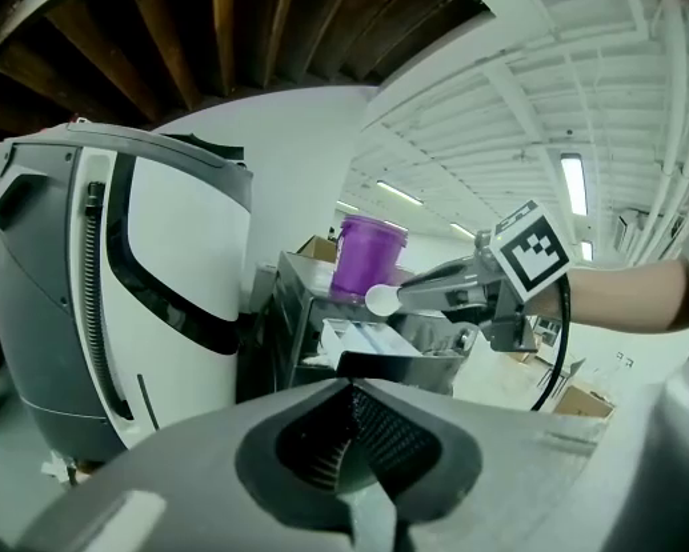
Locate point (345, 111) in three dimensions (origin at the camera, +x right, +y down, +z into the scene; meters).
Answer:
(0.009, -1.485, 1.522)

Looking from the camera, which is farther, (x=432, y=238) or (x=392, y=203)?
(x=432, y=238)

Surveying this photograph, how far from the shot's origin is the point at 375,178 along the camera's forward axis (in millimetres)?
4039

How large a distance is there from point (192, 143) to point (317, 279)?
1.525 ft

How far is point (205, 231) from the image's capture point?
354 millimetres

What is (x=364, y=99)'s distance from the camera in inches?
60.78

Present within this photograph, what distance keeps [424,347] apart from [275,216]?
5.029 ft

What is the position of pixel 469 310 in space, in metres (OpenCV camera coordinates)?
(0.151, 0.041, 0.218)

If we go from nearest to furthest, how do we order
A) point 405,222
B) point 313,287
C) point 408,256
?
point 313,287, point 405,222, point 408,256

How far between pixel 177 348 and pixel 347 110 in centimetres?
206.6

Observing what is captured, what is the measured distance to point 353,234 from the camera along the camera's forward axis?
0.44 metres

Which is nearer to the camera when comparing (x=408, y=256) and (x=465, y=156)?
(x=465, y=156)

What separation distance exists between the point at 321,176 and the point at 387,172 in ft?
8.02

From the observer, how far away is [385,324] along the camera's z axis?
419 millimetres

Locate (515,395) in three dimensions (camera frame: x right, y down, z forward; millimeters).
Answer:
(2463, 1721, 2113)

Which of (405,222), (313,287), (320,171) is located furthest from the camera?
(405,222)

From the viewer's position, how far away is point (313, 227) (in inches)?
71.23

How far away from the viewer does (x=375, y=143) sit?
106.93 inches

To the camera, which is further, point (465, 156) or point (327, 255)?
point (465, 156)

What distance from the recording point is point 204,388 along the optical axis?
0.40 metres

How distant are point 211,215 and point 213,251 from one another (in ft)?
0.25

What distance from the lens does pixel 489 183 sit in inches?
102.00

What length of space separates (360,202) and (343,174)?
3562 mm
